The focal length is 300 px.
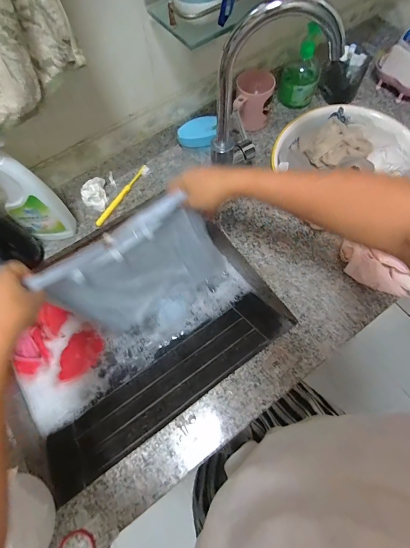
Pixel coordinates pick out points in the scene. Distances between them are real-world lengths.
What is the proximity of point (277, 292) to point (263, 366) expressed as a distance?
13.8 cm

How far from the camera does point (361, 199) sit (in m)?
0.284

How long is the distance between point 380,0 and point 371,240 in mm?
822

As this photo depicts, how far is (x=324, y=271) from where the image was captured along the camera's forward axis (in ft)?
1.910

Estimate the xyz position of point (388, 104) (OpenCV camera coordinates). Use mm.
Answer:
(442, -409, 734)

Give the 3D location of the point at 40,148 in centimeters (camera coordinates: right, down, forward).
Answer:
(-28.1, -21.5, 52.1)

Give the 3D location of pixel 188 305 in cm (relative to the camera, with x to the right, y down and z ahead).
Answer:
(-3.5, 6.9, 66.1)

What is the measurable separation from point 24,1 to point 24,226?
13.95 inches

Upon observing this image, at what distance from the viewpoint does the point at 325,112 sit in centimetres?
70.7

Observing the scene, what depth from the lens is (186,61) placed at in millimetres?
579

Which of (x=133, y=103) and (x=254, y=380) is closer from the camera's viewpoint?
(x=254, y=380)

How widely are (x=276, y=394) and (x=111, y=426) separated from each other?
29.7 cm

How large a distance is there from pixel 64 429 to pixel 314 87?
0.909 meters

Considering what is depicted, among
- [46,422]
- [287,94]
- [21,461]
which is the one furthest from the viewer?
[287,94]

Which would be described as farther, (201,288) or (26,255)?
(201,288)

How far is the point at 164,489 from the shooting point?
45.0 centimetres

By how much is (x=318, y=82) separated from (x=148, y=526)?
3.840 feet

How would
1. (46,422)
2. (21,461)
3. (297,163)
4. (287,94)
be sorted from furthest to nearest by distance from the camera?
(287,94), (297,163), (46,422), (21,461)

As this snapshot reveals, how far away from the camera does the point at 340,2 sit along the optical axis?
2.502 feet

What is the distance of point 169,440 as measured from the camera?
477 mm

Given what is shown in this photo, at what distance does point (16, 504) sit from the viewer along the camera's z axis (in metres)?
0.327

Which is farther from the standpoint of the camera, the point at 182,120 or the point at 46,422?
the point at 182,120

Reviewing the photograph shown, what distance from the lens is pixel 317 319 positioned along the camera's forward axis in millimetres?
544
